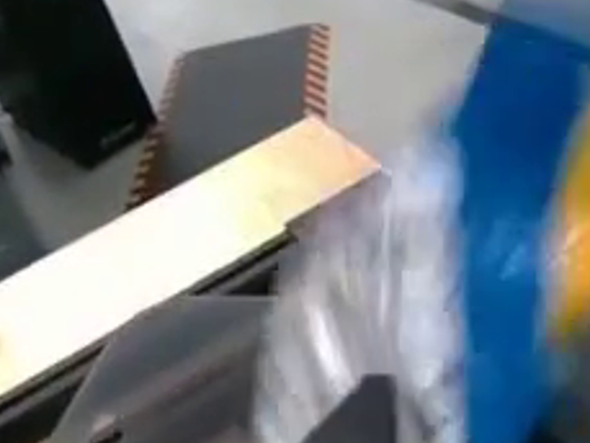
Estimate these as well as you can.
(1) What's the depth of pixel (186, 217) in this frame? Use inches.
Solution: 19.5 inches
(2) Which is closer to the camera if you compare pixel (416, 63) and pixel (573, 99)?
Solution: Pixel (573, 99)
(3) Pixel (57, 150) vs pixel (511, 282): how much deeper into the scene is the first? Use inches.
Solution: 88.4 inches
